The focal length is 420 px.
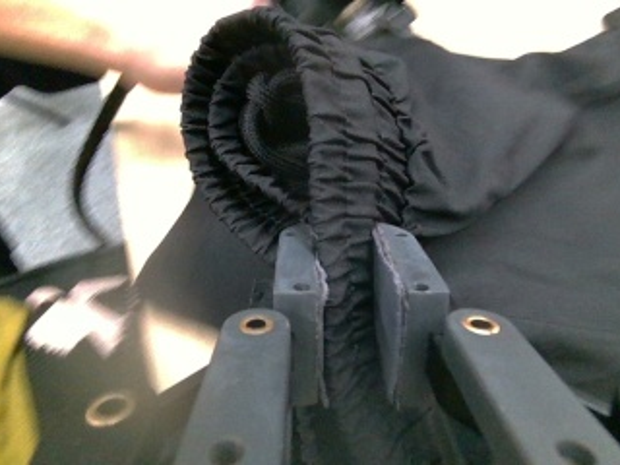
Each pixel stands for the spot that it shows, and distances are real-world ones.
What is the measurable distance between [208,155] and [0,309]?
0.22 meters

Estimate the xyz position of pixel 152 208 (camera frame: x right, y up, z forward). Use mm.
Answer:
(-95, 15, 253)

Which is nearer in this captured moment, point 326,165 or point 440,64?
point 326,165

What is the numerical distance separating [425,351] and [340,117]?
5.7 cm

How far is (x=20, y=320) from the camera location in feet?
0.90

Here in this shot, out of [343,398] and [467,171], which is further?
[467,171]

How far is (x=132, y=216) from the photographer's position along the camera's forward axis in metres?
0.25

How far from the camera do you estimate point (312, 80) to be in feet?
0.33

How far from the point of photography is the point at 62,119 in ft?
4.93

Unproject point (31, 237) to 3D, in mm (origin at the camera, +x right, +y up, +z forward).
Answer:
(-790, -14, 1181)

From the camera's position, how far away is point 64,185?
1.30 metres

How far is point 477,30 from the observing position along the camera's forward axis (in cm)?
34.3

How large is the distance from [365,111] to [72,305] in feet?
0.90

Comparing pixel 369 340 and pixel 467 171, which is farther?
pixel 467 171

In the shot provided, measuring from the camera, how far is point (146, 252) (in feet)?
0.76

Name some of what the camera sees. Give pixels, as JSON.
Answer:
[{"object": "garment", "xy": [303, 124]}]

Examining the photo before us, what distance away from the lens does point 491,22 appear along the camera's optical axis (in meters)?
0.35

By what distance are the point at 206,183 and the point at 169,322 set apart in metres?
0.08
